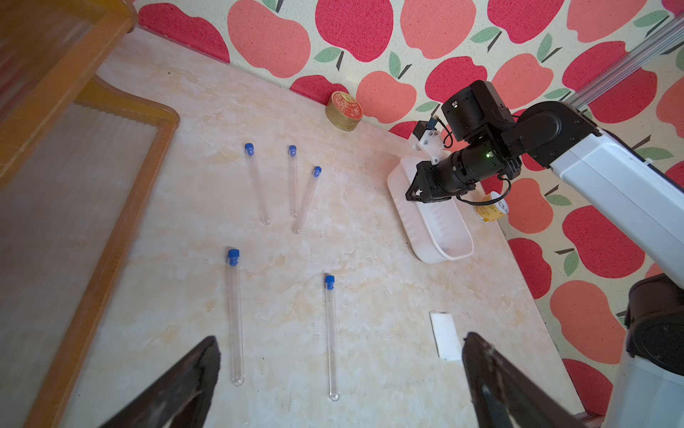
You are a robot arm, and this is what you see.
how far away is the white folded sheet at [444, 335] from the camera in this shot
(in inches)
~18.4 inches.
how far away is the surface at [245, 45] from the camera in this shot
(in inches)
~21.9 inches.
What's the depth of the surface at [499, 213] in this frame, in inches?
~28.3 inches.
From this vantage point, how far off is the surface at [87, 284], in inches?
~10.7 inches.
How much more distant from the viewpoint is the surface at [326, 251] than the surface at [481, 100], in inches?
~5.0 inches.
